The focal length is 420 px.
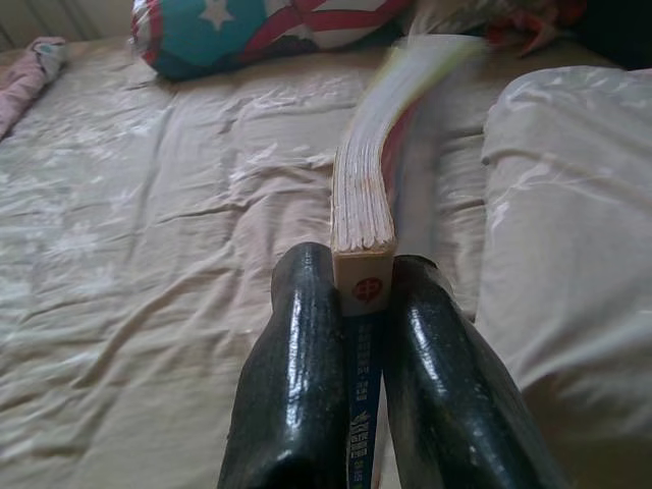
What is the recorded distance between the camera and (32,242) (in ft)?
1.987

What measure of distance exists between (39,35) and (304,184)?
1139mm

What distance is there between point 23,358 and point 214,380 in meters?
0.232

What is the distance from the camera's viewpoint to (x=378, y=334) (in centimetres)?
8.0

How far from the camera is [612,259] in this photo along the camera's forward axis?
330 mm

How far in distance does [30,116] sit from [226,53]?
1.507 feet

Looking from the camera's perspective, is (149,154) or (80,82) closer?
(149,154)

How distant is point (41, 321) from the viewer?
1.621ft

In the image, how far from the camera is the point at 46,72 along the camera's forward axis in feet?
3.198

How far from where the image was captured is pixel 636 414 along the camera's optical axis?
248mm

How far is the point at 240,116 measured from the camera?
810 mm

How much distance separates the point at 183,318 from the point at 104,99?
2.331ft

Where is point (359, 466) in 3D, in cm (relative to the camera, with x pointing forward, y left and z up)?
(11.3, -0.9, -6.1)

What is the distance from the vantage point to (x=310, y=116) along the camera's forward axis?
782 mm

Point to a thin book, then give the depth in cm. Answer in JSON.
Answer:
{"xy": [366, 194], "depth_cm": 8.0}

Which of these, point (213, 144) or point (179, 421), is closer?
point (179, 421)

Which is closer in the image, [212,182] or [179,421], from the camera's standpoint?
[179,421]

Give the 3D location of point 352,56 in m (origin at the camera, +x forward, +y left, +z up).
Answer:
(0.935, -0.060, 0.440)
